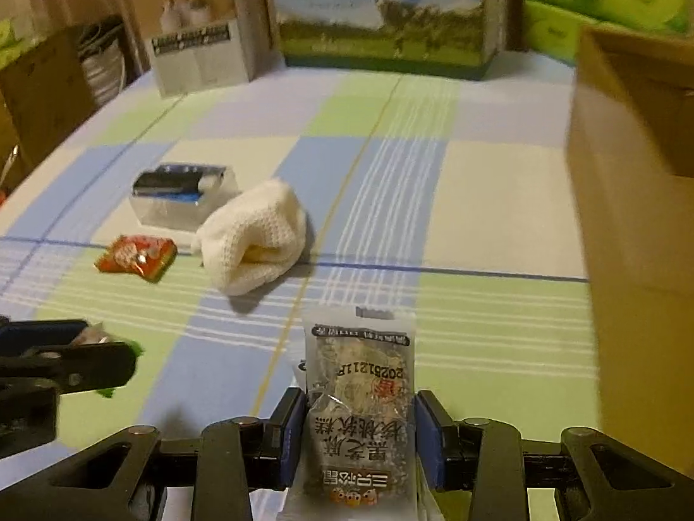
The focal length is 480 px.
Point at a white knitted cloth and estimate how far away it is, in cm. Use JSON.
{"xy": [249, 242], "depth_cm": 29.4}
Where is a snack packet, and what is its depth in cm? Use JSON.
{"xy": [144, 257], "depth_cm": 33.5}
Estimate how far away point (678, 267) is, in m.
0.14
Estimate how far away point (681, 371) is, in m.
0.13
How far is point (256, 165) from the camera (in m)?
0.42
